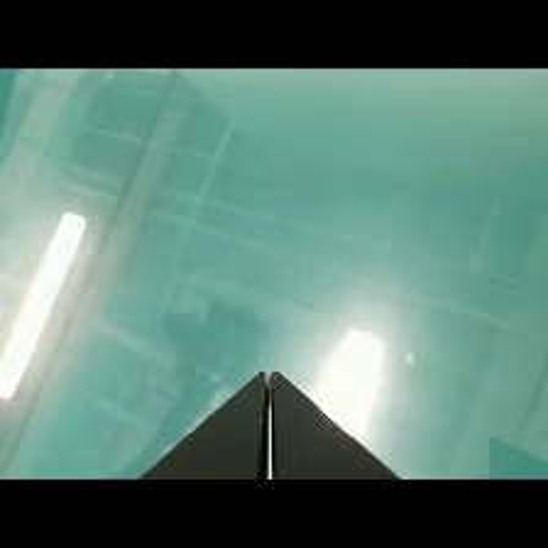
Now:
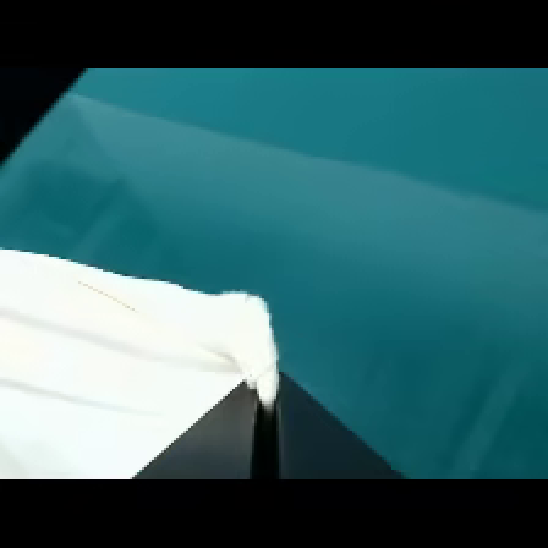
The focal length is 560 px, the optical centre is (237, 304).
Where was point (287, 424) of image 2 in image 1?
on the gripper
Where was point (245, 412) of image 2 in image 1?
on the gripper
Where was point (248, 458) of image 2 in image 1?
on the gripper
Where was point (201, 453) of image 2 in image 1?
on the gripper
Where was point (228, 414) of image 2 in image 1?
on the gripper
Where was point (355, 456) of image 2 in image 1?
on the gripper
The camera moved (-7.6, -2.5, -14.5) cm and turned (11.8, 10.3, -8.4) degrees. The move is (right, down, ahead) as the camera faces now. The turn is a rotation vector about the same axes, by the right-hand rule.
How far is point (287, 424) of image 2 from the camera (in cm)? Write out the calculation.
Same point in image 1: it moves with the camera, so can't triangulate
Depth ≈ 13.0 cm
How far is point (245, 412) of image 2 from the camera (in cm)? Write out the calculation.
Same point in image 1: it moves with the camera, so can't triangulate
Depth ≈ 13.5 cm
